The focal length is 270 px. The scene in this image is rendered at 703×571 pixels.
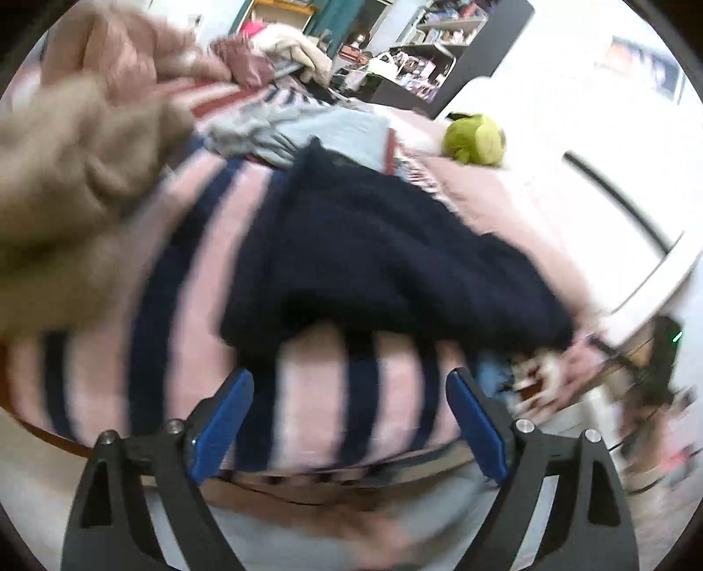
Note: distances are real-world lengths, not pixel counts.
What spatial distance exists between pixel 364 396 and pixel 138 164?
0.206m

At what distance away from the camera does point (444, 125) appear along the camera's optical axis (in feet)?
3.882

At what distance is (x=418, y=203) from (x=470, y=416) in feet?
0.948

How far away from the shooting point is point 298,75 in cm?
137.6

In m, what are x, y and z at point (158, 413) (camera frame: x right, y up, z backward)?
(-0.108, -0.066, -0.113)

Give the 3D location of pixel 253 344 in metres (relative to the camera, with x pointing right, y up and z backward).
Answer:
(-0.054, -0.027, -0.142)

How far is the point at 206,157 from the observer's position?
0.285 meters

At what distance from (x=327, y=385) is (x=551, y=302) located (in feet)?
1.078

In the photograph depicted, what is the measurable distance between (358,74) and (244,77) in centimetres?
119.0

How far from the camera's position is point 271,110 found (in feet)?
1.135

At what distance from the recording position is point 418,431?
0.194m

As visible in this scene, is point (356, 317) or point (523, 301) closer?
point (356, 317)

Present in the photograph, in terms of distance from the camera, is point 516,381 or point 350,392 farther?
point 516,381

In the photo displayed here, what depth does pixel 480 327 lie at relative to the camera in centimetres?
22.0

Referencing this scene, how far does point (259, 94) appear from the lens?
73.2cm

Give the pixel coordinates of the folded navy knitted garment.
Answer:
(378, 259)

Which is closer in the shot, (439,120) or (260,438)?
(260,438)

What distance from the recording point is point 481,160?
76.5cm
